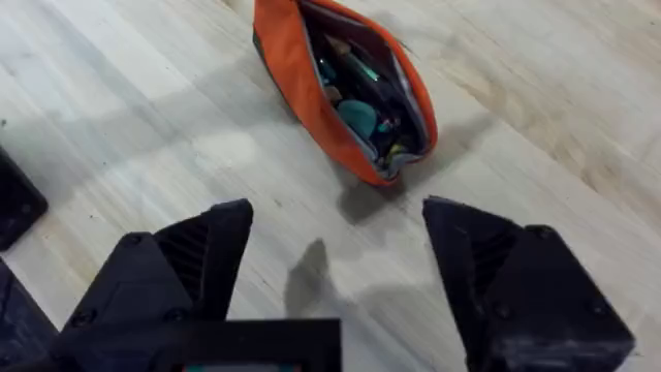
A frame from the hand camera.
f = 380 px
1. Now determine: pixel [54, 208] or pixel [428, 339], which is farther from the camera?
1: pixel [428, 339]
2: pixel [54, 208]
2
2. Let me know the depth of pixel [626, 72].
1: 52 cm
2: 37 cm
2
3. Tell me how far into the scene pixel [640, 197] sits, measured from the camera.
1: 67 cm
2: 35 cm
2
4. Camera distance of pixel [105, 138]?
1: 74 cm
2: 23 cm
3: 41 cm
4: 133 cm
3
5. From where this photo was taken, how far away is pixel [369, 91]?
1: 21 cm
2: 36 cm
2
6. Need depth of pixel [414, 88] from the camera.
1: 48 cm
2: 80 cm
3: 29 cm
3
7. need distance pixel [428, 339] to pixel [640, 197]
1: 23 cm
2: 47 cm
1
